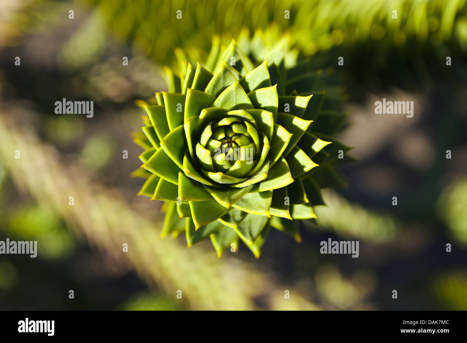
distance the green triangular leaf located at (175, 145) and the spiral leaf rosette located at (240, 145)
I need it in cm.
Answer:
roughly 2 cm
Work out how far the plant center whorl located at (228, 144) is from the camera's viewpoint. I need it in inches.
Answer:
roughly 4 in
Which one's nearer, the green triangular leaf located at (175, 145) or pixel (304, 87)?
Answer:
the green triangular leaf located at (175, 145)
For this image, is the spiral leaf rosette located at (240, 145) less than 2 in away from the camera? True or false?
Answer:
false
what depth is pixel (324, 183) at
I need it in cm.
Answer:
roughly 14 cm
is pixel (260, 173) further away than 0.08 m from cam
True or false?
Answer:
true
